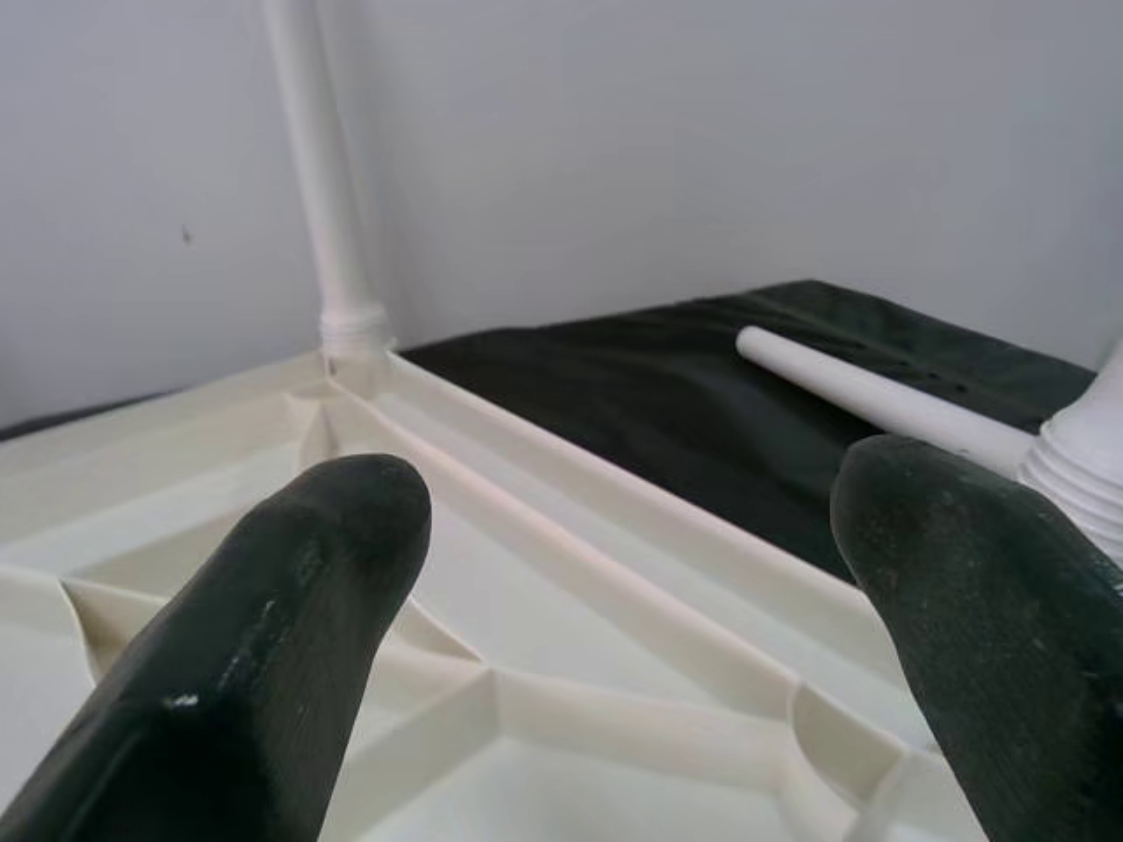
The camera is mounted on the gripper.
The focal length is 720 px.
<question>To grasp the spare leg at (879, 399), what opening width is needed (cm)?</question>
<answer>approximately 3.0cm</answer>
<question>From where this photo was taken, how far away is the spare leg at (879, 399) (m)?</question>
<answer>approximately 0.442m</answer>
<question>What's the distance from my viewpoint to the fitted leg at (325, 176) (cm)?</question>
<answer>approximately 47.2cm</answer>
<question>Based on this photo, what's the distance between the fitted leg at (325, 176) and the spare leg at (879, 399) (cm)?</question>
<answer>approximately 38.7cm</answer>
